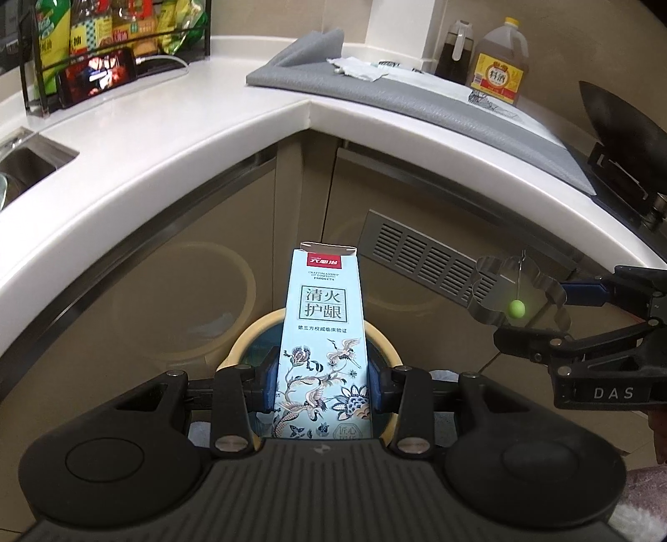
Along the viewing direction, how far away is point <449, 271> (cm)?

approx. 41.3 cm

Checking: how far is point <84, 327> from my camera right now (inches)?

approx. 7.5 in

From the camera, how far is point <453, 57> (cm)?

approx. 55.5 cm

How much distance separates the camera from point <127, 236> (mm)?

approx. 191 mm

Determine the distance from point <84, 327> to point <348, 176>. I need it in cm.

approx. 35.2 cm

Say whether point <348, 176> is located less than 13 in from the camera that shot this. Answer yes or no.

no

